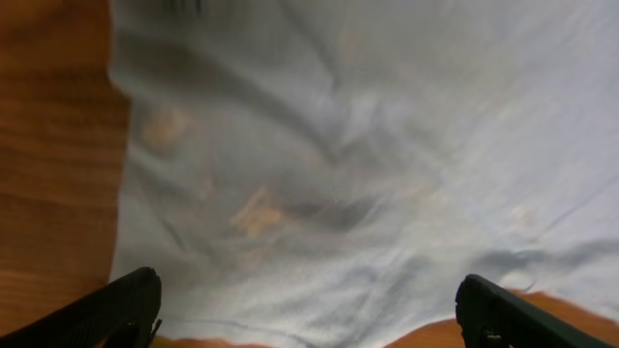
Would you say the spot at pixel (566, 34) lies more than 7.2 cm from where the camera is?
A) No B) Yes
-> B)
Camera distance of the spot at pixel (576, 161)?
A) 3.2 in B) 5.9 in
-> B)
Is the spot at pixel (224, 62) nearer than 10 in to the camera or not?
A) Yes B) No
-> A)
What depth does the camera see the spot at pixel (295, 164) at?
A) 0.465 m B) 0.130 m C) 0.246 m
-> B)
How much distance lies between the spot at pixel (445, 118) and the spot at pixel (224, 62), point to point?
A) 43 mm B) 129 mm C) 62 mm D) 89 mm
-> D)
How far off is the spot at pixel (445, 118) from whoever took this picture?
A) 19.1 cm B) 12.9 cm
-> B)
